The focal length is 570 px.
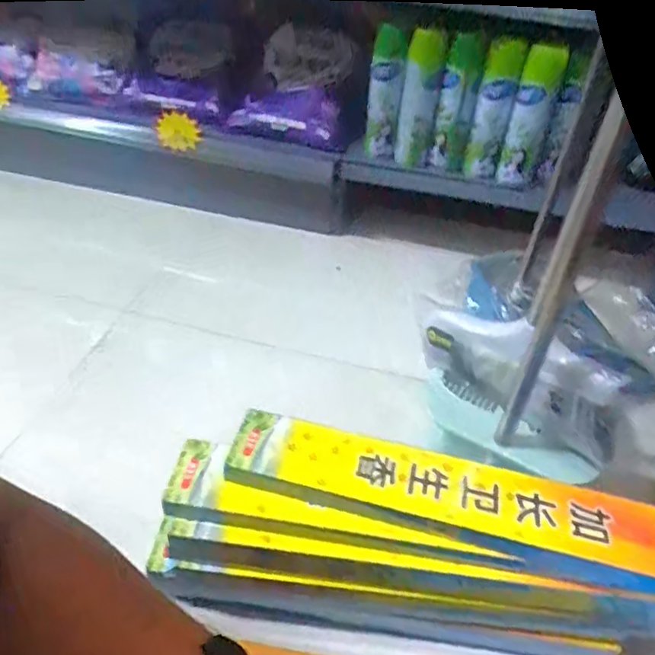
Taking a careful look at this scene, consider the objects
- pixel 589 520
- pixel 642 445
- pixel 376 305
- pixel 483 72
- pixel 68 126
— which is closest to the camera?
pixel 589 520

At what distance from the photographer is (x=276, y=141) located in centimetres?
113.5

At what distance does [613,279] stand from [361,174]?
50.3cm

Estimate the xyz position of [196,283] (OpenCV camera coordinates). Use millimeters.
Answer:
(-299, -100, 1287)

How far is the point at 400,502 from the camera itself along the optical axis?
527mm

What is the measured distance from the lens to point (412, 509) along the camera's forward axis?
52.4cm

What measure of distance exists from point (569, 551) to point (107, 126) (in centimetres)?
104.2

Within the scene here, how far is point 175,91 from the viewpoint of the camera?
1065 mm

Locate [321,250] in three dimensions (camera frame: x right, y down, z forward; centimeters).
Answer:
(-1.4, -16.4, 121.4)

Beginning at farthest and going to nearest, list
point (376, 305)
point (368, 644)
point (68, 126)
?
point (376, 305)
point (68, 126)
point (368, 644)

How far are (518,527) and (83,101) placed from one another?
1.170 metres

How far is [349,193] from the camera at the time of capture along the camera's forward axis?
3.770ft

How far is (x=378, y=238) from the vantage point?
1199 mm

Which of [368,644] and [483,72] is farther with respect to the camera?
[483,72]

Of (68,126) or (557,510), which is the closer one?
(557,510)

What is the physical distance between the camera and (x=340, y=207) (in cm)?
119.2

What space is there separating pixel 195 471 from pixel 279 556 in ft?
0.389

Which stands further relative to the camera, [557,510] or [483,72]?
[483,72]

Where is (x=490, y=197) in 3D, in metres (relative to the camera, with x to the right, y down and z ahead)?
(0.308, -0.246, 1.072)

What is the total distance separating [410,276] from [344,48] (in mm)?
496

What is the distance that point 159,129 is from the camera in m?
1.102

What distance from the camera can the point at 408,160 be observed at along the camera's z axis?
41.65 inches

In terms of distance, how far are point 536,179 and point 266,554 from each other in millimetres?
803
